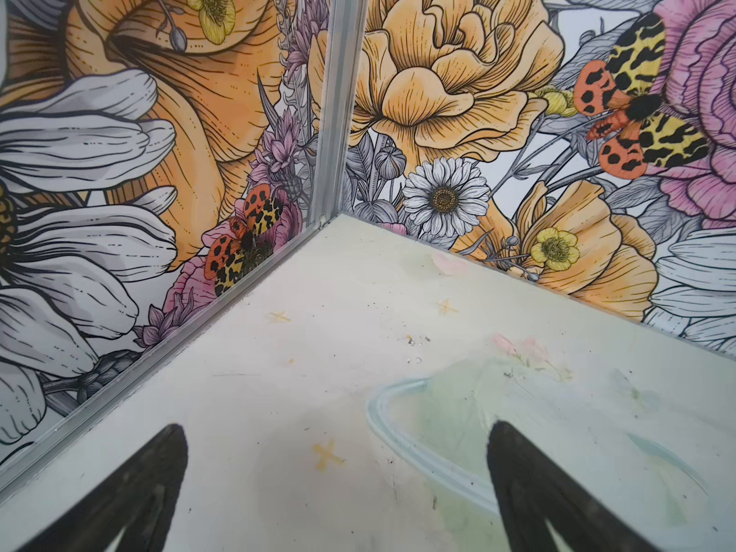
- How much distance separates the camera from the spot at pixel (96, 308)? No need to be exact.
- about 24 cm
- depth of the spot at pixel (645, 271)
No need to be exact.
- about 45 cm
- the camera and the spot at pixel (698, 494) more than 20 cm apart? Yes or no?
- yes
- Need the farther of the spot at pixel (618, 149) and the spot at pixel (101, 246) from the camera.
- the spot at pixel (618, 149)
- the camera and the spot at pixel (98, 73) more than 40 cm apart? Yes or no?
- no
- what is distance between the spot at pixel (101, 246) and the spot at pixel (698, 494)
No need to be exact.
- about 50 cm
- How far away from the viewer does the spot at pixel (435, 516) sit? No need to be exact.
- about 22 cm
